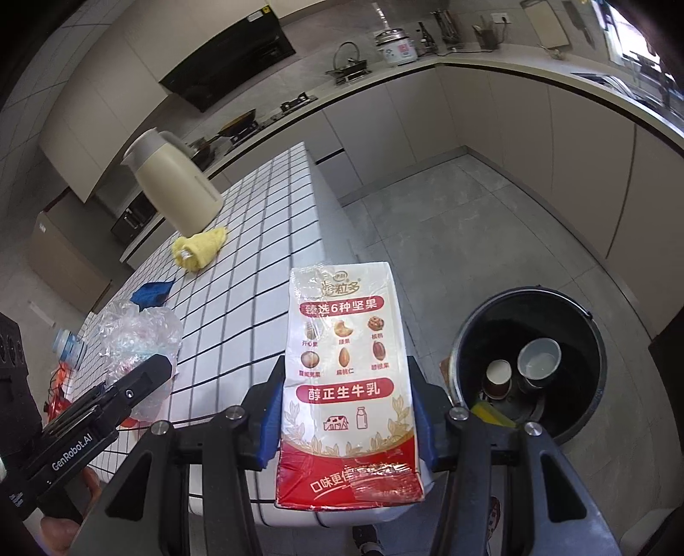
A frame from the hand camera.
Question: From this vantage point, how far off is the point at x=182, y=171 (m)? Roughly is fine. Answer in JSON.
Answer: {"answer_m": 0.41}

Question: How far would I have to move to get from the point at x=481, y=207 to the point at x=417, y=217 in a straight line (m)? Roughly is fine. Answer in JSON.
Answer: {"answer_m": 0.40}

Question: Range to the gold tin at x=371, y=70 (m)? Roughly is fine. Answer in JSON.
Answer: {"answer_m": null}

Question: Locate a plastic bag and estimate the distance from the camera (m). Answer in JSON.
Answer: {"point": [137, 337], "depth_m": 0.13}

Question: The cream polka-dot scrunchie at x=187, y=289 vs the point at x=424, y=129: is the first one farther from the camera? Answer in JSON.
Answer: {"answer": null}

